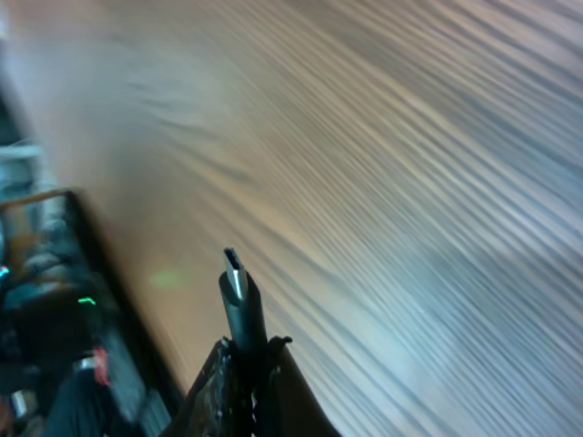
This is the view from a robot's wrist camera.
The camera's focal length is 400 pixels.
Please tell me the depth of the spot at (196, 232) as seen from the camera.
~26.4 cm
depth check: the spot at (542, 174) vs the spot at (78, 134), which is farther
the spot at (78, 134)
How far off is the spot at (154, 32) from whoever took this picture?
~26.2 cm
